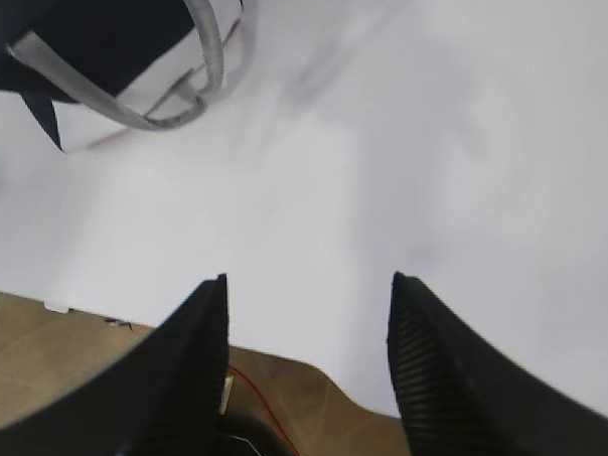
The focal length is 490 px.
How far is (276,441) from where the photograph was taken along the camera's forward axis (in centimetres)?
111.0

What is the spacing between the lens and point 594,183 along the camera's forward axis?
44.8 centimetres

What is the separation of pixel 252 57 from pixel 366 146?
0.158 meters

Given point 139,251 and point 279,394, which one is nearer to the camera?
point 139,251

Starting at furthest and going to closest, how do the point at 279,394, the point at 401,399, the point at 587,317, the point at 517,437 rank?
the point at 279,394 > the point at 587,317 > the point at 401,399 > the point at 517,437

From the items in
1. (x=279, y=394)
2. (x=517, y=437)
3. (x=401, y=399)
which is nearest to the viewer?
(x=517, y=437)

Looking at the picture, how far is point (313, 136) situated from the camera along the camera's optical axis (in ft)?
1.589

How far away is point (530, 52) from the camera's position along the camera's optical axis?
49.0cm

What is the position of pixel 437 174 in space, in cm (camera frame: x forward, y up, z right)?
(46.2, 5.0, 12.6)

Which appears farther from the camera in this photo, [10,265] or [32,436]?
[10,265]

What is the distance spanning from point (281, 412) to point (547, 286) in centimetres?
84.8

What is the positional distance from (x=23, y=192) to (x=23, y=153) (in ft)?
0.142

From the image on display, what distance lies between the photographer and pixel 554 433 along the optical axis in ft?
0.205

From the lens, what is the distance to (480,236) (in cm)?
44.3

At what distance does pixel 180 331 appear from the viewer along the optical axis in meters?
0.092

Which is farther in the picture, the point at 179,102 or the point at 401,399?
the point at 179,102

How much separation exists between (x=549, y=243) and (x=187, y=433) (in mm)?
421

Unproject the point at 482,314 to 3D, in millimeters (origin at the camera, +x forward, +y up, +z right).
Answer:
(424, -74, 152)

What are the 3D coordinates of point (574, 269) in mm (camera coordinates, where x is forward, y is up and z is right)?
(428, -35, 233)

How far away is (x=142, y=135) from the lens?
19.68 inches

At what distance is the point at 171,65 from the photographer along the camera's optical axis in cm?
43.7

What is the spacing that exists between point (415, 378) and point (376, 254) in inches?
13.72

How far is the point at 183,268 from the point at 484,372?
0.402 meters
